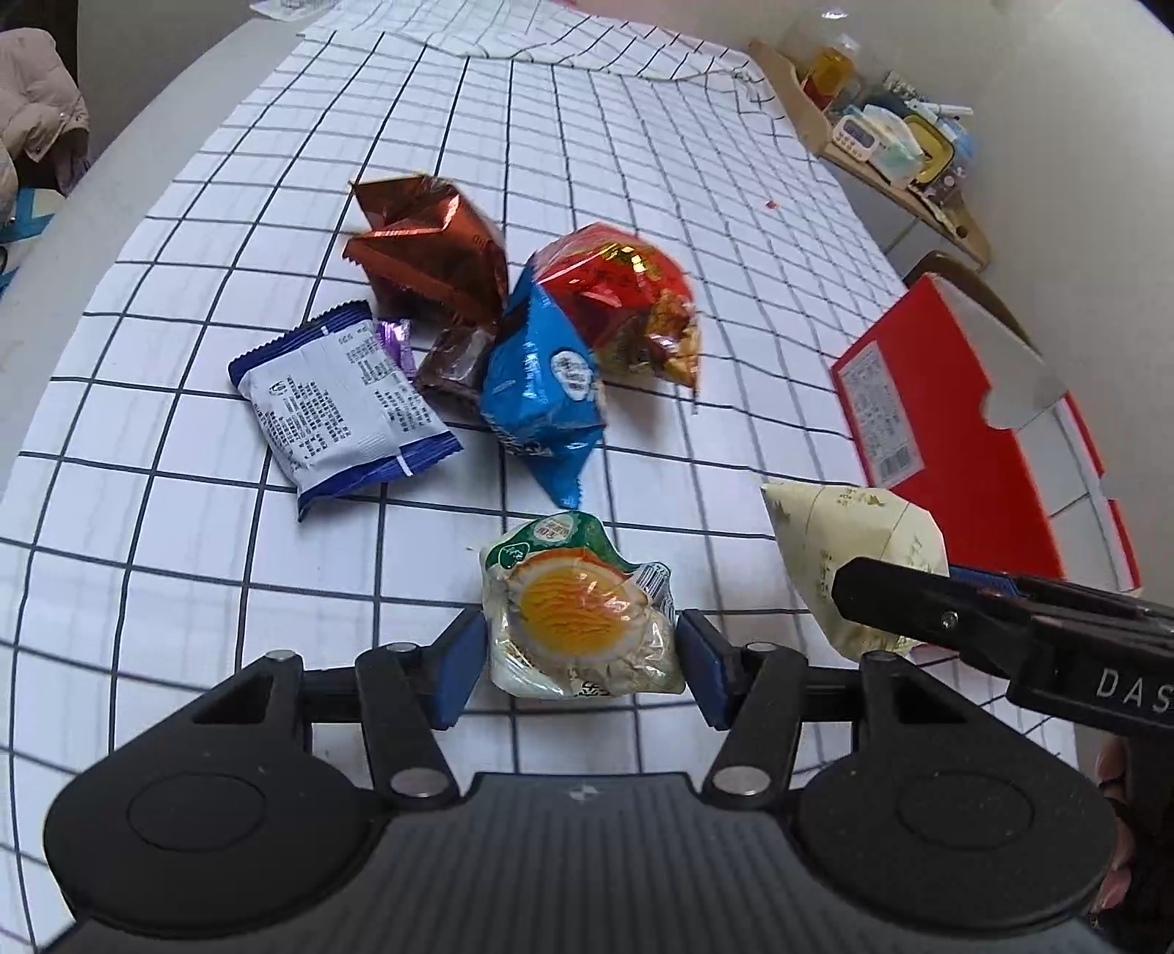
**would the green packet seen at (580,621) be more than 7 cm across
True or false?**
false

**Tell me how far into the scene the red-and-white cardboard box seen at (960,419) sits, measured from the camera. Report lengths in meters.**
0.260 m

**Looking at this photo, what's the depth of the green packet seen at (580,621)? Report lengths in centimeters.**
13.7 cm

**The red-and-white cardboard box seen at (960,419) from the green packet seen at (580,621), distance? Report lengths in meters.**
0.261 m

